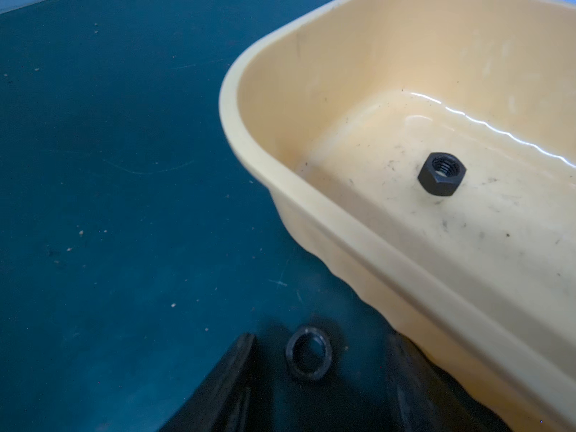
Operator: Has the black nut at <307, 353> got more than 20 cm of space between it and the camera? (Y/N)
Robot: N
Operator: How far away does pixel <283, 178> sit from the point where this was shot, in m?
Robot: 0.070
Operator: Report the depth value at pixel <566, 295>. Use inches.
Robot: 3.9
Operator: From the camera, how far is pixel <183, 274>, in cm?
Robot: 12.6
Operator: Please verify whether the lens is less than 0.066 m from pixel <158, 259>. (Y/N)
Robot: N
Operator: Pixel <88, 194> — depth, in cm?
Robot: 15.7
